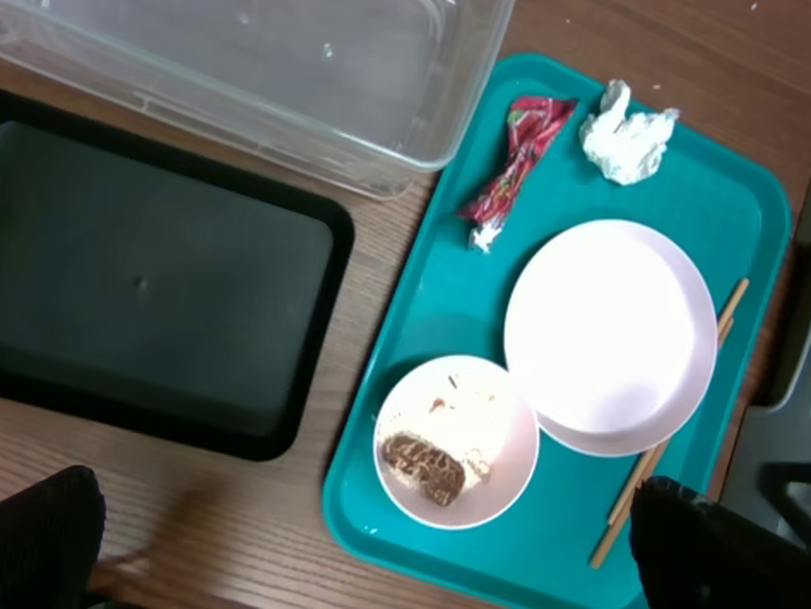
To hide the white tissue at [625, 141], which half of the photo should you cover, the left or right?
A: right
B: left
A
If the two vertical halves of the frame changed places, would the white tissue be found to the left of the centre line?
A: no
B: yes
B
